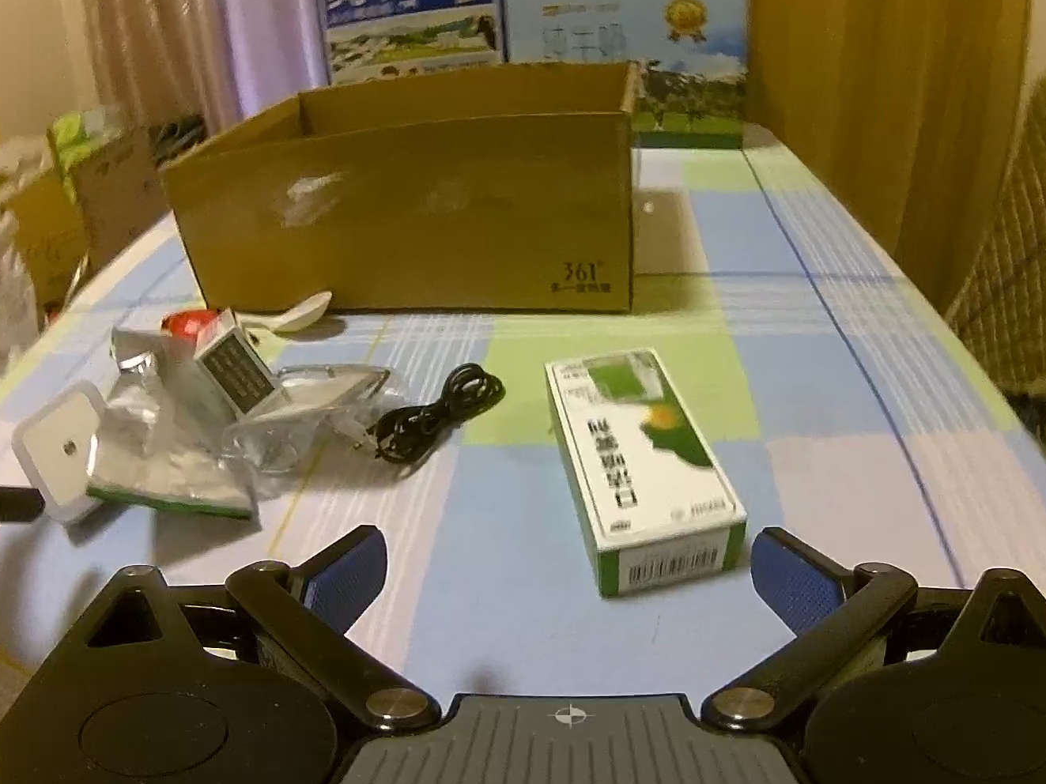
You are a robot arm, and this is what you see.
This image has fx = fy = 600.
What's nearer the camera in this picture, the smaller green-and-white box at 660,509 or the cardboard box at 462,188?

The smaller green-and-white box, I think.

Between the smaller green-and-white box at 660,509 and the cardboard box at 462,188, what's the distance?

About 223 mm.

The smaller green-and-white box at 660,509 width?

Around 57 mm, I'd say.

